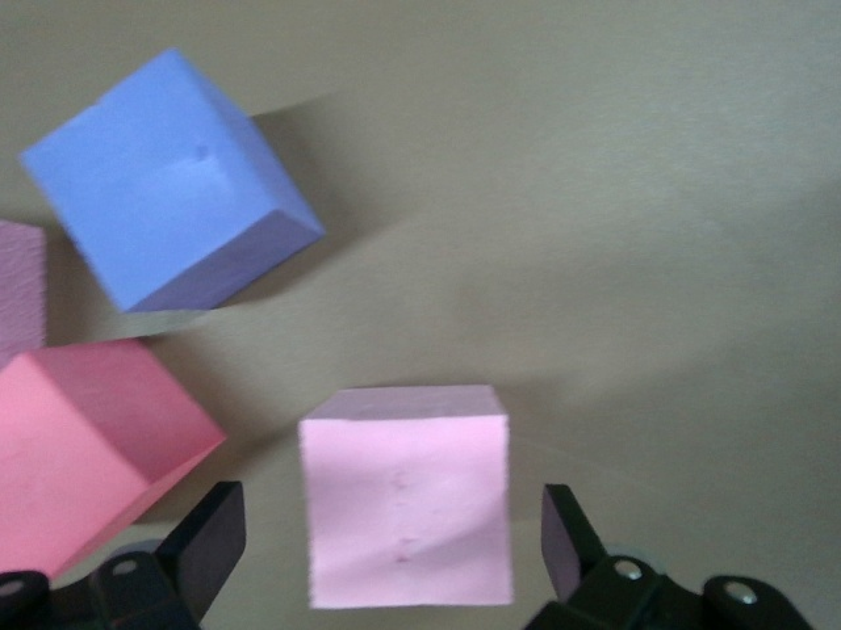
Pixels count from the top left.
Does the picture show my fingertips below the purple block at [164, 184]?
Yes.
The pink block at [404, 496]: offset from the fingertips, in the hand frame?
0.4 cm to the right; 1.0 cm up; 1.0 cm back.
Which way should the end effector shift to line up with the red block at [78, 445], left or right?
Left.
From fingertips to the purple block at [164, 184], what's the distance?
12.6 cm.
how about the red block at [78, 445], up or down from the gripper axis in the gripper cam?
Up.
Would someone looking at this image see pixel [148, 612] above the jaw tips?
No.
